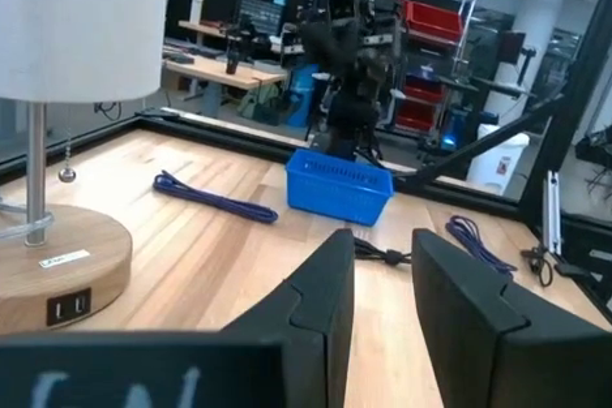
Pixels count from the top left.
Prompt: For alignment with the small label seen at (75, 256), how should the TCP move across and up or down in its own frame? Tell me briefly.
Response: Move 0.225 m to the left and 0.116 m down.

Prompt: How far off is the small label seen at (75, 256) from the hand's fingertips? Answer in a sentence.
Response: The small label seen at (75, 256) is located 0.318 m from the end effector's fingertips.

